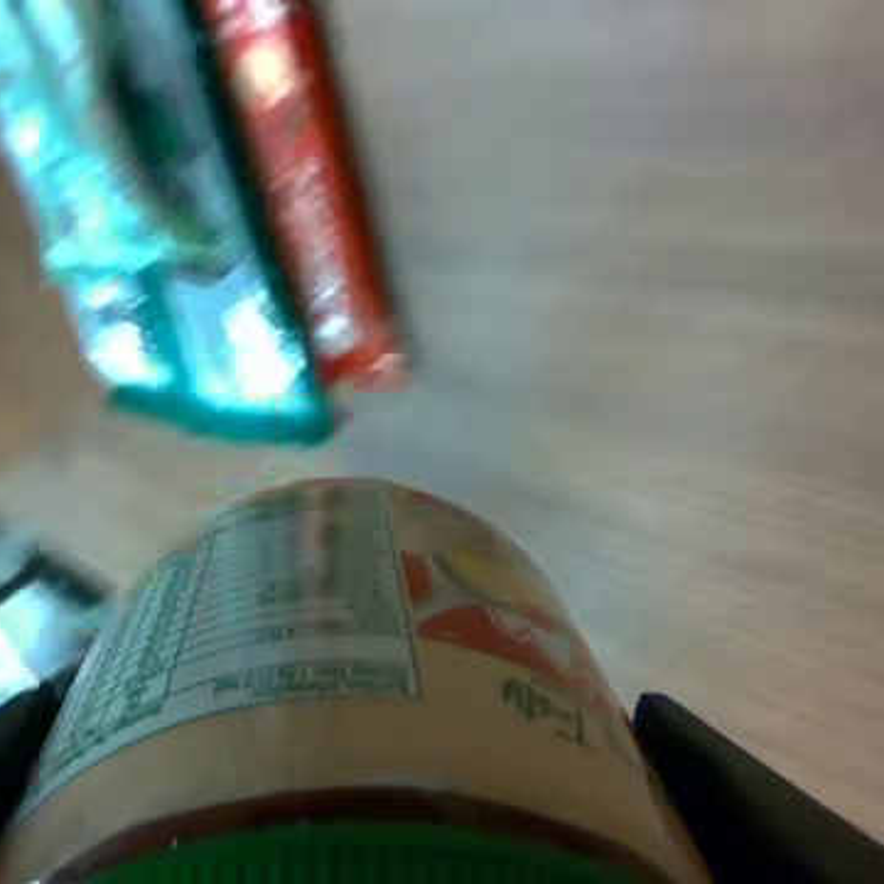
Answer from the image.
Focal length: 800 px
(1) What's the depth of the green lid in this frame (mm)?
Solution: It's 55 mm away.
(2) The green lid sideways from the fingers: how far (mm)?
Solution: 1 mm left, more or less.
